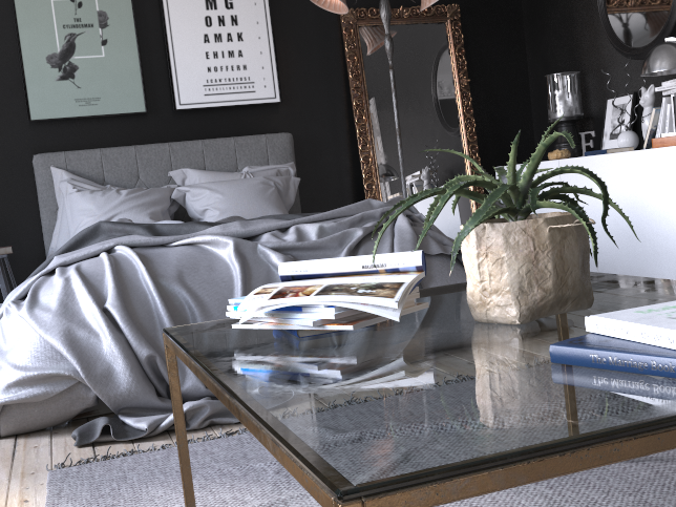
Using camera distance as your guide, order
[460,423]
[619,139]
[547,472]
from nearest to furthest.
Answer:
[547,472] < [460,423] < [619,139]

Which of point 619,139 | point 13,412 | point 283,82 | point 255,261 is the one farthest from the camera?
point 283,82

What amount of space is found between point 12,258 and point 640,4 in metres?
4.53

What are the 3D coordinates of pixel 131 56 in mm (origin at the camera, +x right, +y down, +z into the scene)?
(-1431, -1374, 6595)

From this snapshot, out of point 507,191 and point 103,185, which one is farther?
point 103,185

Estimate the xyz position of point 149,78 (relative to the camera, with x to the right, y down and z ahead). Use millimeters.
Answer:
(-1327, -1238, 6684)

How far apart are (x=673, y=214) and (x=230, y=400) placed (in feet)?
13.4

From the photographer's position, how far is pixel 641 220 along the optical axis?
5246 millimetres

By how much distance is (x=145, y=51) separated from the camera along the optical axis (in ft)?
21.9

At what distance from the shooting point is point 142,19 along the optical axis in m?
6.66

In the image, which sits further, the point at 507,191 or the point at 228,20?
the point at 228,20

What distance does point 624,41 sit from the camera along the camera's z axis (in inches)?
245

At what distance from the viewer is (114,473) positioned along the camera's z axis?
3.09 meters

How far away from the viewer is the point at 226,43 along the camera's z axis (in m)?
6.78

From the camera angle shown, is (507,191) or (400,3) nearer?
(507,191)

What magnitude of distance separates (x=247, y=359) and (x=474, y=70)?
6.10 m

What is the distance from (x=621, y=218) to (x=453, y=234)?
76.8 inches

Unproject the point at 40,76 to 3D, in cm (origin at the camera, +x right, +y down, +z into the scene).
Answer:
(-200, -120, 643)

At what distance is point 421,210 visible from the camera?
23.5ft

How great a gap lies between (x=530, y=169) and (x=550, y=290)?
23 centimetres

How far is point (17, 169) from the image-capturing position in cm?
645

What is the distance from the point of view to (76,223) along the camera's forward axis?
600cm

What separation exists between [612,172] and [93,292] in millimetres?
3112
